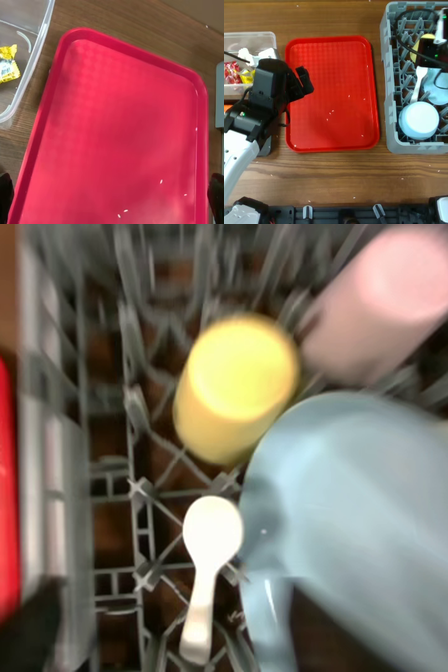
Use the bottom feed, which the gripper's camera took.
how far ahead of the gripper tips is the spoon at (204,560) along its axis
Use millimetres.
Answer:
112 mm.
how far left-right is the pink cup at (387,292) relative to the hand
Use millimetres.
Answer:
112 mm to the right.
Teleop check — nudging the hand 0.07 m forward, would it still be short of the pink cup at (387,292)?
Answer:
Yes.
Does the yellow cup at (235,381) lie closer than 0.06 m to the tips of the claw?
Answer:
No.
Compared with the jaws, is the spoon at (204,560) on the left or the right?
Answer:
Right.
